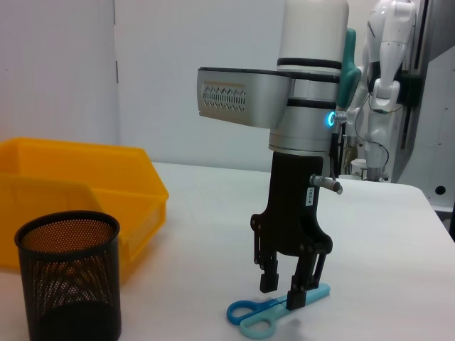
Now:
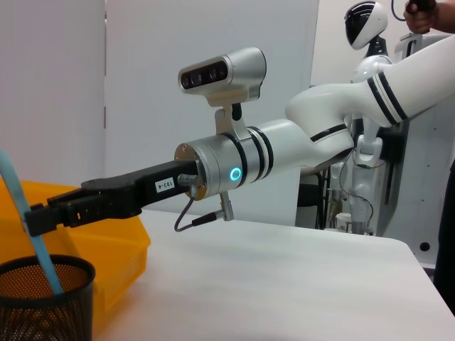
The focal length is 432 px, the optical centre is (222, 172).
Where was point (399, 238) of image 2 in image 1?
[413, 183]
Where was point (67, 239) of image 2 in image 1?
[90, 195]
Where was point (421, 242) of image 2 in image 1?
[437, 186]
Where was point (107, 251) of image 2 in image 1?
[128, 204]
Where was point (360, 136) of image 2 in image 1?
[377, 80]
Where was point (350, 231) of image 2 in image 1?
[365, 177]
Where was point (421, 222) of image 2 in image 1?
[438, 166]
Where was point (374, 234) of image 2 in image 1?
[389, 179]
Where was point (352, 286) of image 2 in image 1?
[365, 232]
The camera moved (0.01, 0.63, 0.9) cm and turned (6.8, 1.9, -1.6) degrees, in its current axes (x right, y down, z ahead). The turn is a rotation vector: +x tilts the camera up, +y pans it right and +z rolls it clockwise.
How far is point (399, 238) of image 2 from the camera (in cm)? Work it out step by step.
Same point in image 1: (413, 183)
Lens distortion: small
Without the rotation = (413, 183) rotated by (-6.8, -1.9, 1.6) degrees = (397, 239)
Shift in x = 397 - 399 = -2 px, too small to triangulate
Depth by eye ≈ 203.1 cm
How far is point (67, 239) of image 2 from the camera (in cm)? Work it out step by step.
Same point in image 1: (90, 195)
Lens distortion: small
Without the rotation = (90, 195) rotated by (-6.8, -1.9, 1.6) degrees = (71, 244)
Shift in y = 244 - 239 = 5 px, too small to triangulate
Depth by eye ≈ 41.4 cm
